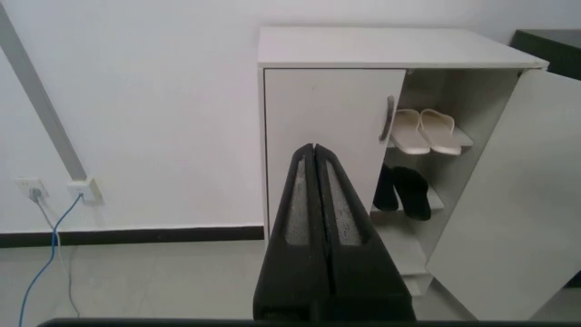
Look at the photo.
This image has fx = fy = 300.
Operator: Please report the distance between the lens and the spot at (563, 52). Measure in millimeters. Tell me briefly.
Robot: The depth of the spot at (563, 52) is 574 millimeters.
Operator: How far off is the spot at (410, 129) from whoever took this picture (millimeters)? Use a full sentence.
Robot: The estimated depth of the spot at (410, 129) from the camera is 633 millimeters.
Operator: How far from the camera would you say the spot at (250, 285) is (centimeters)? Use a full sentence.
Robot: Relative to the camera, the spot at (250, 285) sits at a depth of 90.6 centimeters.
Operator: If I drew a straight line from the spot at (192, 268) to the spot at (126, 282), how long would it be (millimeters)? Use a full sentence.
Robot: The 3D distance between the spot at (192, 268) and the spot at (126, 282) comes to 193 millimeters.
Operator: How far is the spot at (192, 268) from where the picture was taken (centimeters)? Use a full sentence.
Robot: In camera coordinates, the spot at (192, 268) has a depth of 94.2 centimeters.
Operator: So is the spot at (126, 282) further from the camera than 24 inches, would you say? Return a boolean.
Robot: True
